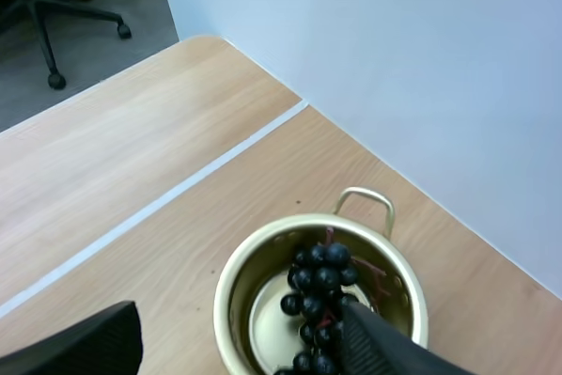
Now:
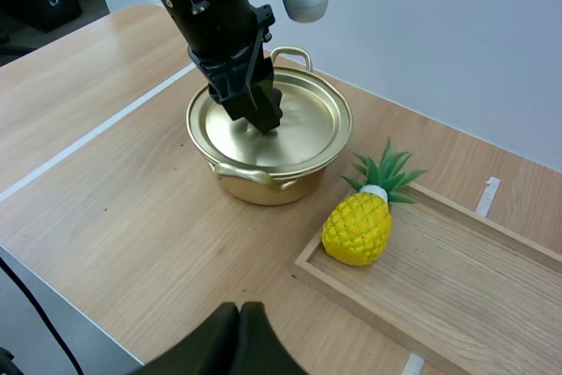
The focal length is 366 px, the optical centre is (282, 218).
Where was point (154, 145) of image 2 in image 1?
[181, 265]
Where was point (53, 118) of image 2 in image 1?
[77, 200]
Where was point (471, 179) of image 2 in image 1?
out of view
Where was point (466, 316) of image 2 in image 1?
out of view
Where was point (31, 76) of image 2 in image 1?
[68, 131]
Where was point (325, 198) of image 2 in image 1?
out of view
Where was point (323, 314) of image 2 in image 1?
out of view
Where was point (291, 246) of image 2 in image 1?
out of view
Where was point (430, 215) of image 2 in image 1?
out of view
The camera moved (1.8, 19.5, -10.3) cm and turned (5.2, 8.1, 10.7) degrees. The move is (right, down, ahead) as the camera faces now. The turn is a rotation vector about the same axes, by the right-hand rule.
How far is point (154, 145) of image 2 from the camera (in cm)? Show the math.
Match in image 1: (181, 265)
Lens distortion: small
Corrected for the turn = (181, 265) rotated by (-5.2, -8.1, -10.7) degrees = (135, 327)
Shift in y = 327 - 145 = 182 px
Pixels from centre = 327 - 218 = 109 px
Depth = (focal length * move down - pixels from centre * move ahead) / shift = (366 * 19.5 - 109 * (-10.3)) / 182 = (7137 - (-1122.7)) / 182 = 8259.7 / 182 = 45.4 cm
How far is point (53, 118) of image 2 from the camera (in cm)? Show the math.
Match in image 1: (77, 200)
Lens distortion: small
Corrected for the turn = (77, 200) rotated by (-5.2, -8.1, -10.7) degrees = (5, 280)
Shift in y = 280 - 118 = 162 px
Pixels from centre = 280 - 218 = 62 px
Depth = (focal length * move down - pixels from centre * move ahead) / shift = (366 * 19.5 - 62 * (-10.3)) / 162 = (7137 - (-638.6)) / 162 = 7775.6 / 162 = 48.0 cm
